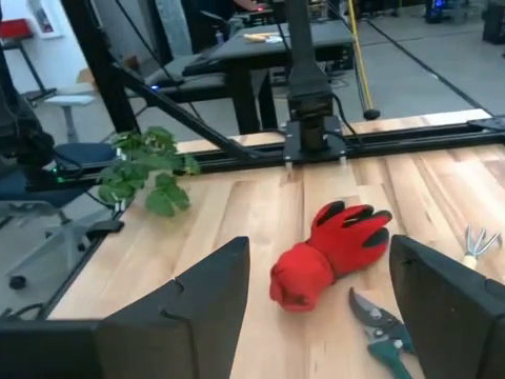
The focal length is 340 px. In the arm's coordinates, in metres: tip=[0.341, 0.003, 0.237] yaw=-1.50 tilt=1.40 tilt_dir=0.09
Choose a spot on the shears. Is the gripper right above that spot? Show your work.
Shears: at (379, 325)
Spot straight below the gripper: below the picture
Gap right in the picture ≈ 0.054 m
Gap up in the picture ≈ 0.148 m
Picture right, in the arm's axes = (cos(yaw), sin(yaw)) = (cos(-1.50), sin(-1.50)) = (0.071, -0.997)
Picture up, in the arm's axes = (-sin(yaw), cos(yaw)) = (0.997, 0.071)
Move = gap right × picture right + gap up × picture up = 0.054 × (0.071, -0.997) + 0.148 × (0.997, 0.071) = (0.151, -0.043) m
New position = tip + move = (0.341, 0.003) + (0.151, -0.043) = (0.492, -0.040) m
Distance to move = √(0.151² + (-0.043)²) = 0.157 m
Lined up (within 0.02 m)? 0.157 ≥ 0.02, so no
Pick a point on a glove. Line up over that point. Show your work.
Glove: at (326, 258)
Spot straight below the gripper: below the picture
Gap right in the picture ≈ 0.008 m
Gap up in the picture ≈ 0.221 m
Picture right, in the arm's axes = (cos(yaw), sin(yaw)) = (cos(-1.50), sin(-1.50)) = (0.071, -0.997)
Picture up, in the arm's axes = (-sin(yaw), cos(yaw)) = (0.997, 0.071)
Move = gap right × picture right + gap up × picture up = 0.008 × (0.071, -0.997) + 0.221 × (0.997, 0.071) = (0.221, 0.008) m
New position = tip + move = (0.341, 0.003) + (0.221, 0.008) = (0.562, 0.011) m
Distance to move = √(0.221² + 0.008²) = 0.221 m
Lined up already (within 0.02 m)? 0.221 ≥ 0.02, so no
